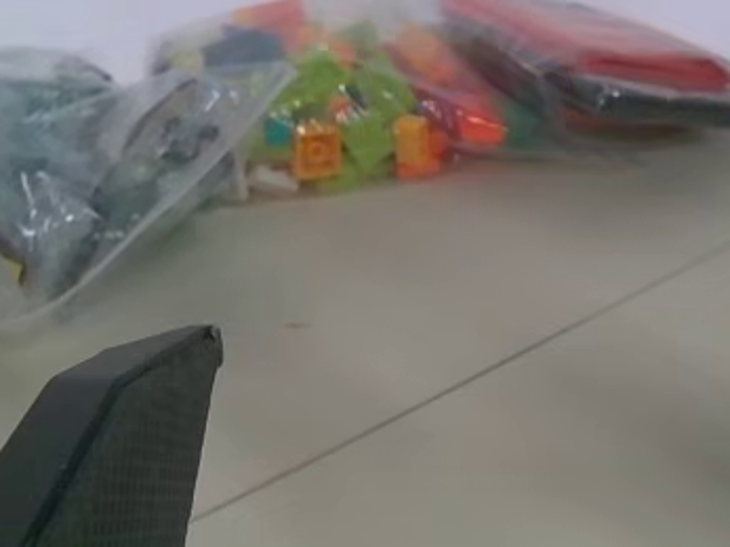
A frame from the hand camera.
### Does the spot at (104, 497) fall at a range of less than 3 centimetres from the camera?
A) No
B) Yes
A)

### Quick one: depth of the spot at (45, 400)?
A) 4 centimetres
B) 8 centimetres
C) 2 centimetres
B)

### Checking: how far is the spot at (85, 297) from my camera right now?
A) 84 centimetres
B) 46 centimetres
B)

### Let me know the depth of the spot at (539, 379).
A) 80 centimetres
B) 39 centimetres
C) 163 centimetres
B)

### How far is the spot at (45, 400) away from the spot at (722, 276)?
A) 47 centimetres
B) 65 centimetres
A)

